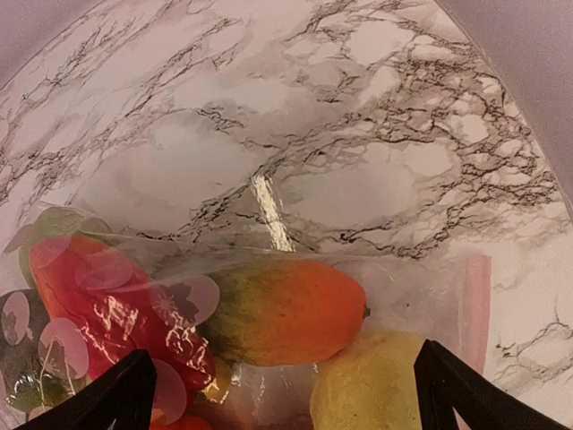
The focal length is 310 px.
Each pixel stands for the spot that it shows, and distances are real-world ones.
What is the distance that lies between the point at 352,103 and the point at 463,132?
81 mm

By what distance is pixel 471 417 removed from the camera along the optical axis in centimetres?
5.7

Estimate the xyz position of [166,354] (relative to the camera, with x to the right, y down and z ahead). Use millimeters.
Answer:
(-41, 52, 99)

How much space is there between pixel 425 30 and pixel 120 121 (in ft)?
0.883

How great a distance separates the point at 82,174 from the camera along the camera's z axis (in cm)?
23.7

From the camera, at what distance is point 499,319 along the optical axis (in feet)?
0.506

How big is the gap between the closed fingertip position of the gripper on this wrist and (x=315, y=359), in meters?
0.036

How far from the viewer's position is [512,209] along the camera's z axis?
16.5 centimetres

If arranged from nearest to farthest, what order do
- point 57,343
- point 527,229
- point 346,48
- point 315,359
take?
point 57,343, point 315,359, point 527,229, point 346,48

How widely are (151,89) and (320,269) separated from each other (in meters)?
0.212

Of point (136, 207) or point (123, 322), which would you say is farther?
point (136, 207)

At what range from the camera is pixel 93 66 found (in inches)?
10.47

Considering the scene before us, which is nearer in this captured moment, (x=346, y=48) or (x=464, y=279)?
(x=464, y=279)

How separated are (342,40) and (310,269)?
0.181m

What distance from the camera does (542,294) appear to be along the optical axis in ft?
0.490

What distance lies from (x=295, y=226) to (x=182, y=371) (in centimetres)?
11.4

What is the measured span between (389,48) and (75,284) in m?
0.248

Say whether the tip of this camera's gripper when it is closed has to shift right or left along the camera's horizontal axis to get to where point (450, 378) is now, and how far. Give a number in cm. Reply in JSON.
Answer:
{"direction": "right", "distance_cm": 4.7}

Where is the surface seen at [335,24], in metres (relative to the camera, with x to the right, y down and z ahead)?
(0.045, -0.153, 0.216)

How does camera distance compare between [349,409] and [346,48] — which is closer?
[349,409]

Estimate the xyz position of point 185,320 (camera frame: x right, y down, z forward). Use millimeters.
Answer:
(-35, 39, 105)

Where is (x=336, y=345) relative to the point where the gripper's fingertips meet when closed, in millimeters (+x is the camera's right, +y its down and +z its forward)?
(22, 6, 30)

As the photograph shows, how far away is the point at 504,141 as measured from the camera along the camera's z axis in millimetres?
174

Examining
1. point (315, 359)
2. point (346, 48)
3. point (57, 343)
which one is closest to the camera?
point (57, 343)

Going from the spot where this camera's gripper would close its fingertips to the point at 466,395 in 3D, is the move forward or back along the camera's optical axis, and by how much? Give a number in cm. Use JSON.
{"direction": "back", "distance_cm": 3.2}

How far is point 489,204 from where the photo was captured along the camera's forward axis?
16.9cm

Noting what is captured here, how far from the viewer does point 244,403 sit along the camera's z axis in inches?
6.86
